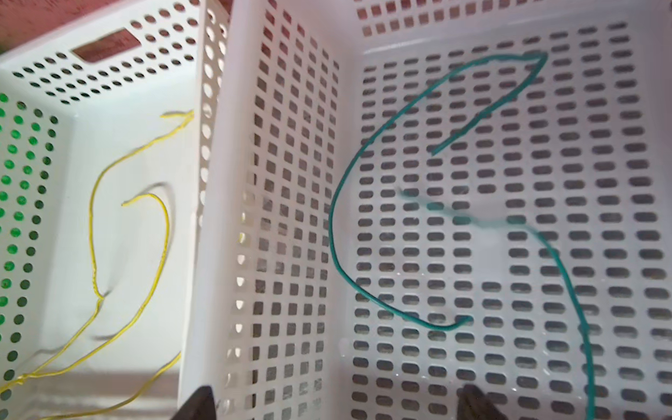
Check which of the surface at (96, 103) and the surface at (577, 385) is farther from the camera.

The surface at (96, 103)

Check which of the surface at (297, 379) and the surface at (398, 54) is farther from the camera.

The surface at (398, 54)

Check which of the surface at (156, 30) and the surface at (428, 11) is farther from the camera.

The surface at (156, 30)

